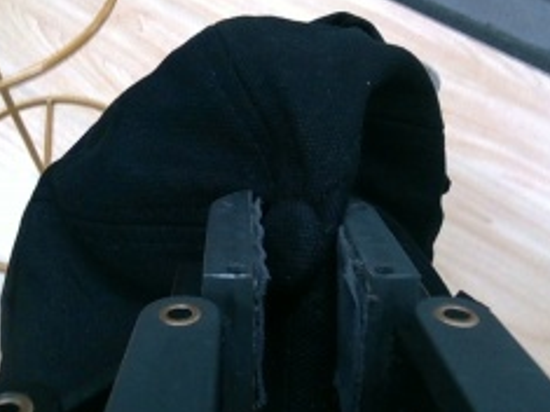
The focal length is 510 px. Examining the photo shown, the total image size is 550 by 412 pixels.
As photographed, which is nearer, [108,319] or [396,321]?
[396,321]

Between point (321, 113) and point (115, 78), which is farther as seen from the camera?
point (115, 78)

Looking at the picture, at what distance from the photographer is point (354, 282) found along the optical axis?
0.087 metres

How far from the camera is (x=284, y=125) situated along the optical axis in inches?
4.43

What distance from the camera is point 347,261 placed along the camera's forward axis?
9.1 centimetres

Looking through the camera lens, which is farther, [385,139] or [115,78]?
[115,78]

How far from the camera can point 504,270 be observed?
1.243 ft

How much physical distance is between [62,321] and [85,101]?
1.071 ft

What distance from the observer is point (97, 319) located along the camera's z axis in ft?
0.412

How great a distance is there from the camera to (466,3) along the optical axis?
146.3cm

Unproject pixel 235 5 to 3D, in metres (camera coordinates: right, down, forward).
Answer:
(-0.040, -0.197, 0.496)

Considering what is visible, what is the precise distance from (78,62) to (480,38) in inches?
49.04

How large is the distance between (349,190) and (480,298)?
0.966 feet

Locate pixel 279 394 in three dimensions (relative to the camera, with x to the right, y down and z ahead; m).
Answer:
(0.001, 0.034, 0.093)

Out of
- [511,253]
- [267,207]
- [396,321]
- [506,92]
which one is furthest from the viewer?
[506,92]

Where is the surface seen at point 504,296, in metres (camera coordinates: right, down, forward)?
(0.161, 0.064, 0.369)

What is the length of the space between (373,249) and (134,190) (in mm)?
60

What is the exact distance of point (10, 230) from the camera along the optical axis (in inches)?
13.91

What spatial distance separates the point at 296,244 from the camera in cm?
9.7

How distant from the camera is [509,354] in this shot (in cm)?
6.4

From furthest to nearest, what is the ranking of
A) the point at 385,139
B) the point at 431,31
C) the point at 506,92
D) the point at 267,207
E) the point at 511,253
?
the point at 431,31
the point at 506,92
the point at 511,253
the point at 385,139
the point at 267,207

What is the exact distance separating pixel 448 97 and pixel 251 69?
381 mm

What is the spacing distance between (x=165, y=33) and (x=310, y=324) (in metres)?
0.429
